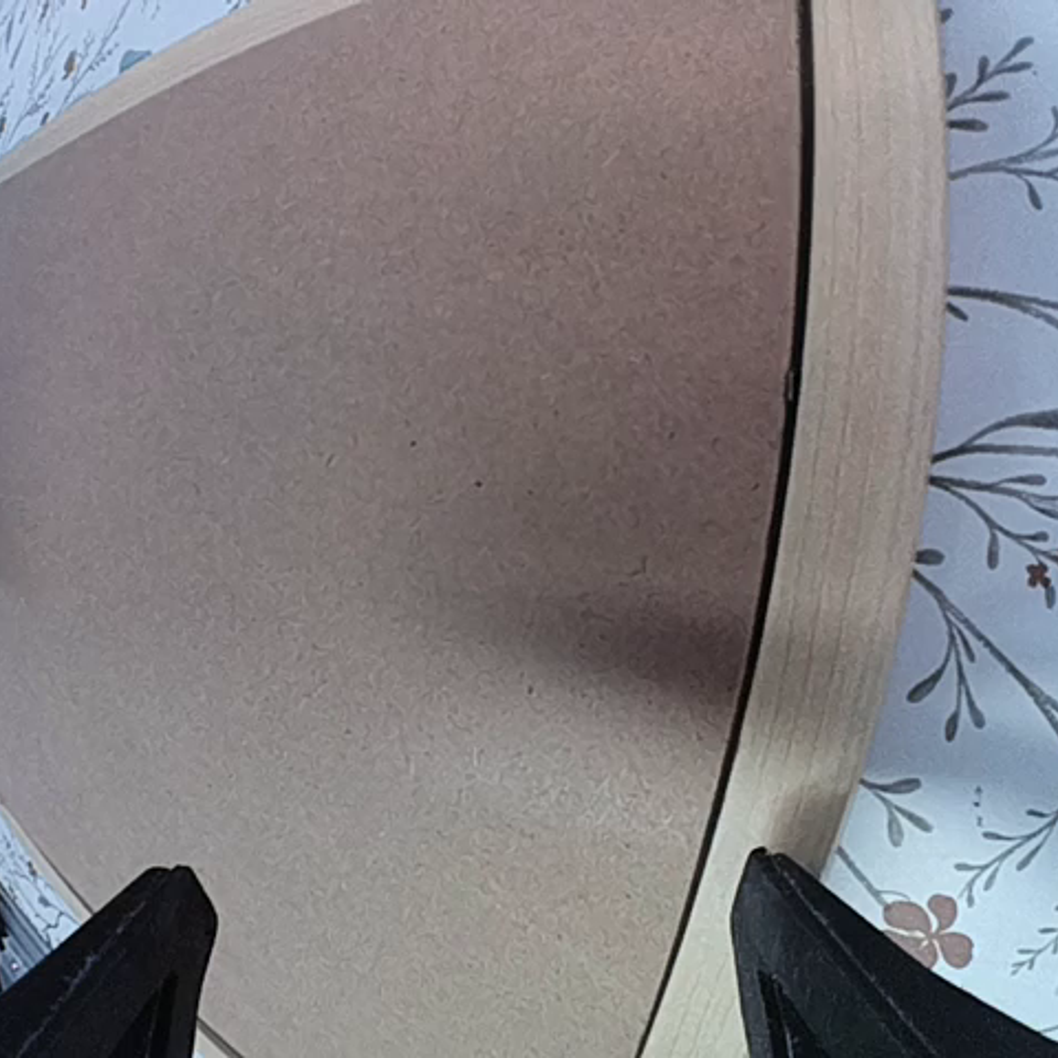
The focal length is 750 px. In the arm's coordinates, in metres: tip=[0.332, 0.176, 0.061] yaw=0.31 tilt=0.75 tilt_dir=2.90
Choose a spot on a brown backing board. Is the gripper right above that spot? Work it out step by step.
Brown backing board: pixel (360, 391)
Going straight down, the gripper lands at: (612, 801)
Error right in the image ≈ -0.058 m
Error up in the image ≈ 0.076 m
Image right, in the arm's axes = (cos(yaw), sin(yaw)) = (cos(0.31), sin(0.31)) = (0.952, 0.305)
Image up, in the arm's axes = (-sin(yaw), cos(yaw)) = (-0.305, 0.952)
Move = error right × image right + error up × image up = -0.058 × (0.952, 0.305) + 0.076 × (-0.305, 0.952) = (-0.078, 0.055) m
Target = tip + move = (0.332, 0.176) + (-0.078, 0.055) = (0.254, 0.231) m
Distance to move = √((-0.078)² + 0.055²) = 0.095 m
Lined up (within 0.02 m)? 0.095 ≥ 0.02, so no
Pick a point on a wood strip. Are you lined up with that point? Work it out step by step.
Wood strip: pixel (865, 424)
Going straight down, the gripper lands at: (612, 801)
Error right in the image ≈ 0.041 m
Error up in the image ≈ 0.066 m
Image right, in the arm's axes = (cos(yaw), sin(yaw)) = (cos(0.31), sin(0.31)) = (0.952, 0.305)
Image up, in the arm's axes = (-sin(yaw), cos(yaw)) = (-0.305, 0.952)
Move = error right × image right + error up × image up = 0.041 × (0.952, 0.305) + 0.066 × (-0.305, 0.952) = (0.019, 0.075) m
Target = tip + move = (0.332, 0.176) + (0.019, 0.075) = (0.351, 0.251) m
Distance to move = √(0.019² + 0.075²) = 0.077 m
Lined up (within 0.02 m)? 0.077 ≥ 0.02, so no
